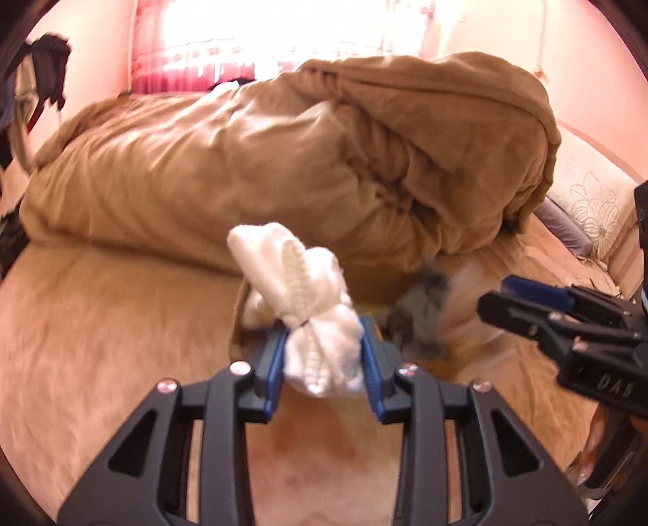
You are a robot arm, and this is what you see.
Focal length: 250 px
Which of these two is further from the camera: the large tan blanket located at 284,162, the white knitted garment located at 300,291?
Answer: That's the large tan blanket.
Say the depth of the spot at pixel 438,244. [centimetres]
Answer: The spot at pixel 438,244 sits about 38.8 cm away.
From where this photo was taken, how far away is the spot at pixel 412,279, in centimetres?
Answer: 29.1 cm.
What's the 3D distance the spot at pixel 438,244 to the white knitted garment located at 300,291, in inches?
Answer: ~13.9 in
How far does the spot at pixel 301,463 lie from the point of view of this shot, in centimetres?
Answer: 17.0 cm.
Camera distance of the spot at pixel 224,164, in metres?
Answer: Looks like 0.285 m.
